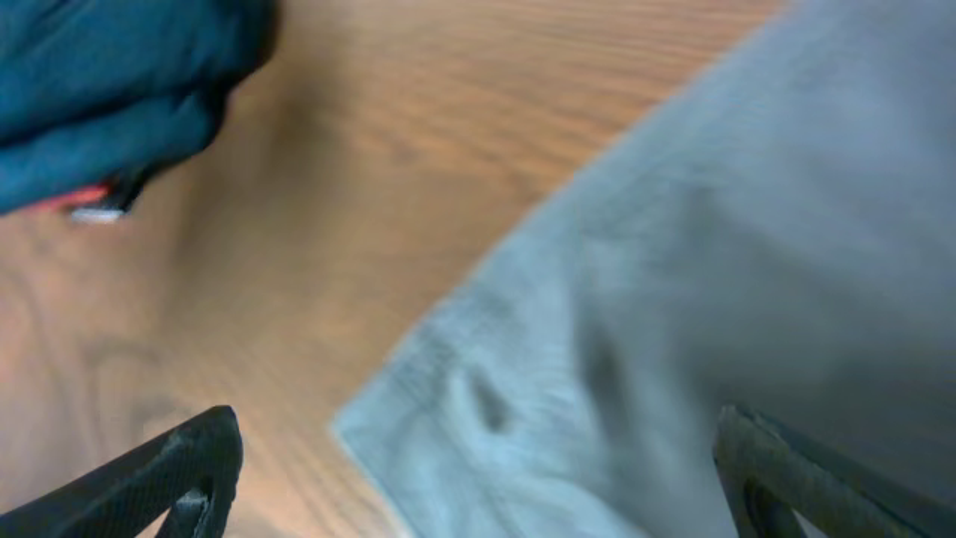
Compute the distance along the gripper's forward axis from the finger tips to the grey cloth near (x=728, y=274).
86 millimetres

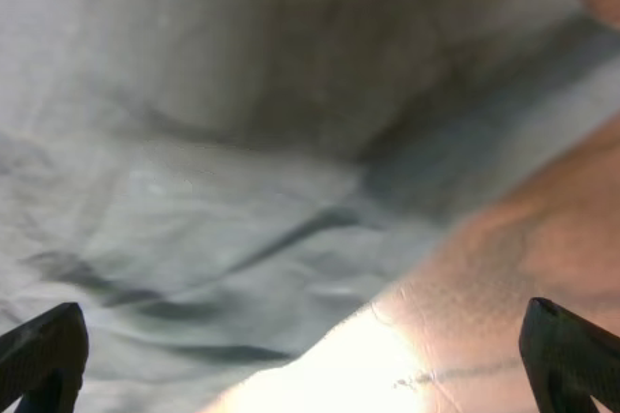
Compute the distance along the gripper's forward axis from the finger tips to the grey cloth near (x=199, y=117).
105 millimetres

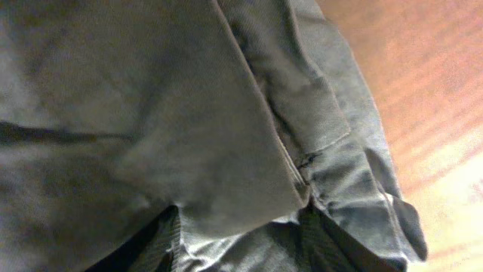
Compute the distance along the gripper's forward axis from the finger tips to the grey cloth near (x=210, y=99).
11 millimetres

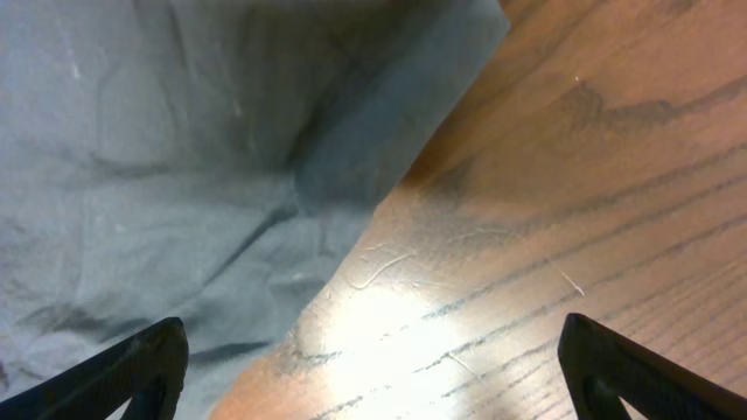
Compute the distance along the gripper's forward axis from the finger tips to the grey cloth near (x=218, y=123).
93 millimetres

